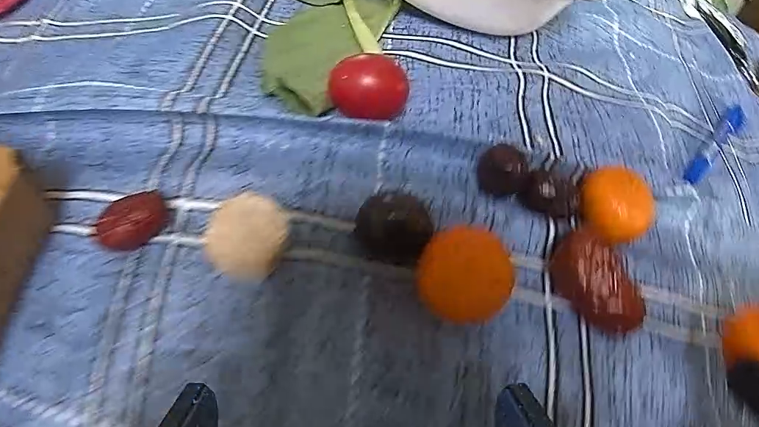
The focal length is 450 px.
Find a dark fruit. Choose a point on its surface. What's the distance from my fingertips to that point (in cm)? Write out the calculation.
Where the fingertips would meet: pixel (356, 385), depth ~ 13.1 cm
Dark fruit: pixel (393, 227), depth ~ 14.7 cm
Forward = object depth - fingertip depth = 14.7 - 13.1 = 1.6 cm
Right of the fingertips ~ 1.2 cm
Down from the fingertips ~ -4.8 cm
Total distance = sqrt(forward**2 + right**2 + down**2) = sqrt(1.6**2 + 1.2**2 + (-4.8)**2) = 5.2 cm
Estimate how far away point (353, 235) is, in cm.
16.1
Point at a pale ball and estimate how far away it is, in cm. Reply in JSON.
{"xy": [246, 234], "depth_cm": 14.1}
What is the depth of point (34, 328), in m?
0.136
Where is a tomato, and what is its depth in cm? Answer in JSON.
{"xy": [367, 86], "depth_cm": 16.9}
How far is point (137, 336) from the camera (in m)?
0.140
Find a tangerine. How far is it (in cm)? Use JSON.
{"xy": [466, 275], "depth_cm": 13.4}
